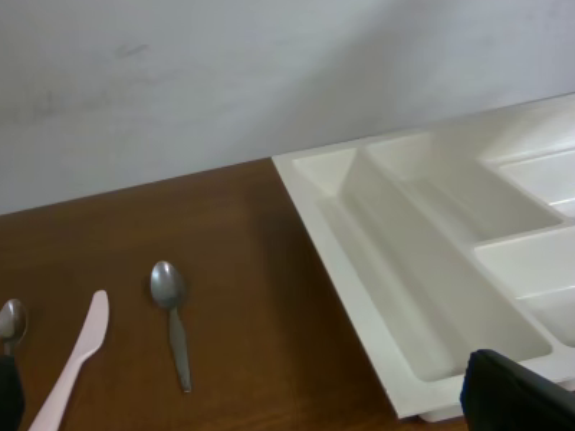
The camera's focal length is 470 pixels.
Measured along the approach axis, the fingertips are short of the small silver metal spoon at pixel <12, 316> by 24.9cm.
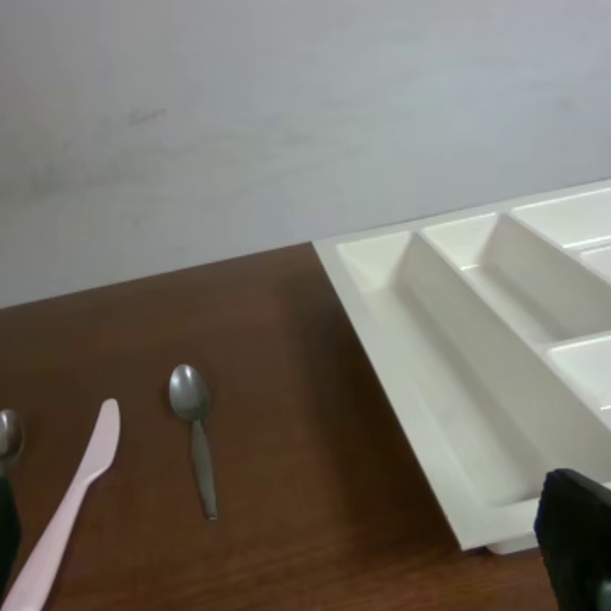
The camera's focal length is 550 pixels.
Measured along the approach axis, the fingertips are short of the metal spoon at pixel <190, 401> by 25.2cm.
